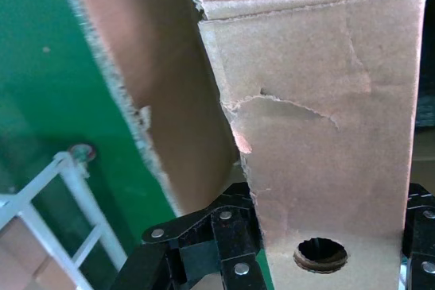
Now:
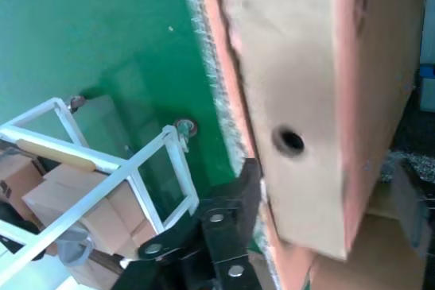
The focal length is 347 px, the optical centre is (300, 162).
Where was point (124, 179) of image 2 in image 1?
[14, 215]
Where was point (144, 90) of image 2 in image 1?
[24, 120]
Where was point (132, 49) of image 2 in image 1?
[1, 77]
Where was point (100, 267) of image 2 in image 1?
out of view
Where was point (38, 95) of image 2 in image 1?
out of view
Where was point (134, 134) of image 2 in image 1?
[20, 172]
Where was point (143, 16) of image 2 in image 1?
[9, 38]
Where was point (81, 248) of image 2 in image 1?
out of view
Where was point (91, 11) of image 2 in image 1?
out of view
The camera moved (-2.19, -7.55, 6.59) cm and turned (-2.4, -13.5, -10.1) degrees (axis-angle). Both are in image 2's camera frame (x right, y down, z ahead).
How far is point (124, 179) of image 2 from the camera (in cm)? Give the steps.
Same point in image 1: (14, 215)
Lens distortion: small
Without the rotation = (14, 215) rotated by (2.4, 13.5, 10.1) degrees = (128, 157)
Shift in y = 157 − 179 = -22 px
Pixels from centre = 157 − 162 = -5 px
Depth = (focal length × move down − pixels from centre × move ahead) / shift = (347 × (-7.55) − (-5) × 6.59) / (-22) = (-2619.85 − (-32.95)) / (-22) = -2586.9 / (-22) = 117.6 cm
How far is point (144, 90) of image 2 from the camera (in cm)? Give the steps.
Same point in image 1: (24, 120)
Lens distortion: small
Without the rotation = (24, 120) rotated by (2.4, 13.5, 10.1) degrees = (147, 77)
Shift in y = 77 − 90 = -13 px
Pixels from centre = 77 − 162 = -85 px
Depth = (focal length × move down − pixels from centre × move ahead) / shift = (347 × (-7.55) − (-85) × 6.59) / (-13) = (-2619.85 − (-560.15)) / (-13) = -2059.7 / (-13) = 158.4 cm
